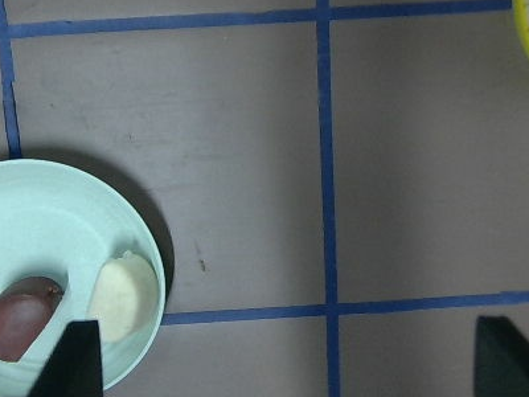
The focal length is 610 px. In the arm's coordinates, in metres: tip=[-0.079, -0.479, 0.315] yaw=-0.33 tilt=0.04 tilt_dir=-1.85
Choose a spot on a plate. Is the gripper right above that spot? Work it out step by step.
Plate: at (13, 220)
Going straight down, the gripper lands at: (251, 127)
Gap right in the image: about -0.187 m
Gap up in the image: about -0.072 m
Image right, in the arm's axes = (cos(yaw), sin(yaw)) = (cos(-0.33), sin(-0.33)) = (0.946, -0.324)
Image up, in the arm's axes = (-sin(yaw), cos(yaw)) = (0.324, 0.946)
Move = gap right * image right + gap up * image up = -0.187 * (0.946, -0.324) + (-0.072) * (0.324, 0.946) = (-0.200, -0.008) m
Goal = tip + move = (-0.079, -0.479) + (-0.200, -0.008) = (-0.279, -0.487) m
Distance to move = sqrt((-0.200)^2 + (-0.008)^2) = 0.200 m
Lined up (within 0.02 m)? 0.200 >= 0.02, so no
